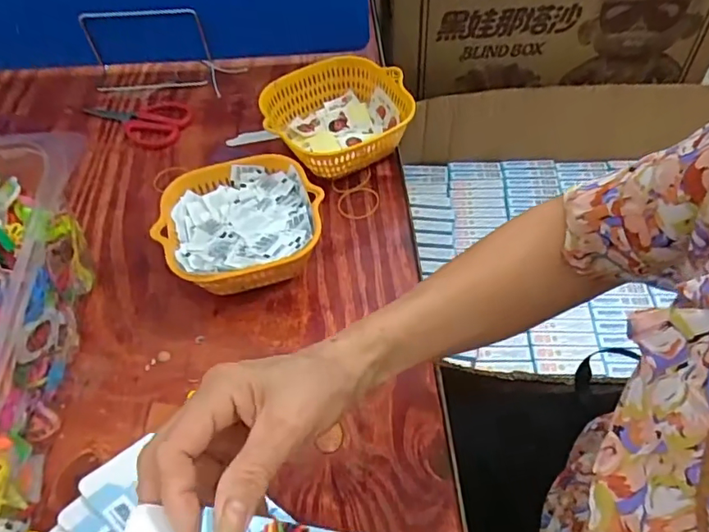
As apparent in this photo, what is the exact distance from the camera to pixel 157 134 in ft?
2.10

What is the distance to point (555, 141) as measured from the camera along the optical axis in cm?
90.5

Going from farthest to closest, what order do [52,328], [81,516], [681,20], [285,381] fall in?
[681,20]
[52,328]
[81,516]
[285,381]

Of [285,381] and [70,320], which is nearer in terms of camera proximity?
[285,381]

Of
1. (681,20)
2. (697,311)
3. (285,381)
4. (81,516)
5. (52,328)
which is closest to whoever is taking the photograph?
(697,311)

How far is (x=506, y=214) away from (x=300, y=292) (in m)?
0.46

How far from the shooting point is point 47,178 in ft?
1.49

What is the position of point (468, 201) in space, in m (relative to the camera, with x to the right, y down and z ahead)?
(0.190, -0.107, 0.860)

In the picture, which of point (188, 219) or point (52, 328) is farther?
point (188, 219)

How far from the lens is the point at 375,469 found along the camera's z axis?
0.40 metres

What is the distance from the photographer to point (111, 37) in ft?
2.28

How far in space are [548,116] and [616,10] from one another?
0.18 meters

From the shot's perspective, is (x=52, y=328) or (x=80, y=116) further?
(x=80, y=116)

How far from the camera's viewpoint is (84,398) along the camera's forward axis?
1.480ft

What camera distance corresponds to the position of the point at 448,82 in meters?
0.83

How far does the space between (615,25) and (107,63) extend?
74.7 centimetres

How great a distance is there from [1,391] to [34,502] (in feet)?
0.29

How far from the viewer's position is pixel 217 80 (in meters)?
0.70

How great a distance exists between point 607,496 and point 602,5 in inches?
29.42

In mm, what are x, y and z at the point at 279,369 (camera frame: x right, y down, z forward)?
(-41, 57, 290)

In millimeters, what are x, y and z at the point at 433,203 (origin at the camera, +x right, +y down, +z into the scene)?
(120, -95, 787)

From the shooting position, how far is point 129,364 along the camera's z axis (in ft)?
1.53

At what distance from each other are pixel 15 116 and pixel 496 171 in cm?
70.3
